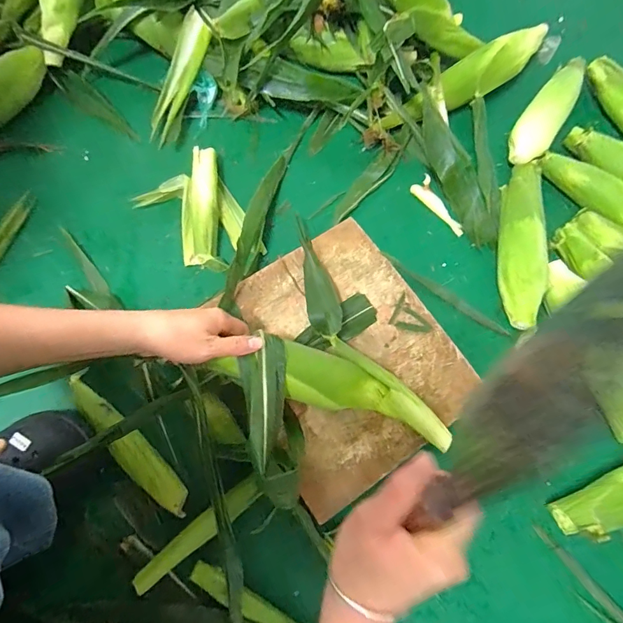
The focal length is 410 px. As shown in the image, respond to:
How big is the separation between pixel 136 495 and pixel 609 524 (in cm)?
52.6

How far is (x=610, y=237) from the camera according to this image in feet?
1.77

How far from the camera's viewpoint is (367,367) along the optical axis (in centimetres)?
47.9

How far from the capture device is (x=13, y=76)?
0.58 m

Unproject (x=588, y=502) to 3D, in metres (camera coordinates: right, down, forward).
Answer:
(0.304, 0.209, 0.449)

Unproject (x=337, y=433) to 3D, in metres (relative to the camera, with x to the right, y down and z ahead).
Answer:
(0.031, 0.146, 0.489)

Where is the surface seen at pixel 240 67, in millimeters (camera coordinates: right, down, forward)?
(-98, -335, 563)

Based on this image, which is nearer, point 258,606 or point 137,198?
point 258,606

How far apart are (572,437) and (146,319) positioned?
510 mm

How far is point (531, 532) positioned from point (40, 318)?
55.8 centimetres

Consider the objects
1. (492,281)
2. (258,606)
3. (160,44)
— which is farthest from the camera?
(160,44)

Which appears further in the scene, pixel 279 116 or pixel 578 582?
pixel 279 116

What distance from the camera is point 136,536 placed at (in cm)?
46.3

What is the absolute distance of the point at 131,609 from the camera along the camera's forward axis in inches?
17.18

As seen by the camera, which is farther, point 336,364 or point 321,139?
point 321,139

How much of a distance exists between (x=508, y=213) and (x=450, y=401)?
0.864 feet

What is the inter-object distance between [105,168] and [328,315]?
391 millimetres

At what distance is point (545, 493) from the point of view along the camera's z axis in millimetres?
483

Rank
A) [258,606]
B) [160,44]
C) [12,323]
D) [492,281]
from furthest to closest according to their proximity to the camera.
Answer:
[160,44] > [492,281] > [258,606] > [12,323]

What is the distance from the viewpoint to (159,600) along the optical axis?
1.455 feet

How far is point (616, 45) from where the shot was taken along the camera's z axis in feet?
2.83

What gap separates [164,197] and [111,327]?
0.883 feet

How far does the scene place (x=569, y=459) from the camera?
1.611ft
